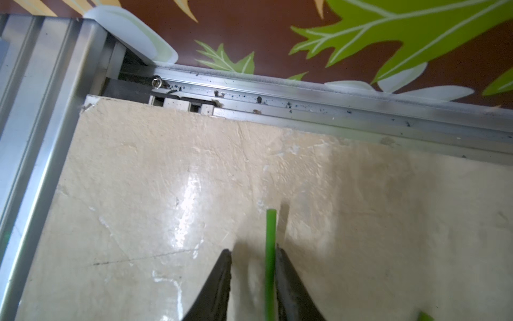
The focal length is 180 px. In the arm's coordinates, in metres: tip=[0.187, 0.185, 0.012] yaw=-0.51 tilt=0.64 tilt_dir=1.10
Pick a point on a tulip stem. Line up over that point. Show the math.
Tulip stem: pixel (270, 236)
Where the gripper would land: (255, 255)
Offset right in the image ≈ 0.008 m
Offset up in the image ≈ 0.011 m
Image right, in the arm's axes = (cos(yaw), sin(yaw)) = (cos(-0.51), sin(-0.51)) = (0.873, -0.488)
Image up, in the arm's axes = (-sin(yaw), cos(yaw)) = (0.488, 0.873)
Move = offset right × image right + offset up × image up = 0.008 × (0.873, -0.488) + 0.011 × (0.488, 0.873) = (0.012, 0.006) m
Target = tip + move = (0.187, 0.185) + (0.012, 0.006) = (0.199, 0.191) m
Distance to move = √(0.012² + 0.006²) = 0.013 m
Lined up before moving (within 0.02 m)? 0.013 < 0.02, so yes
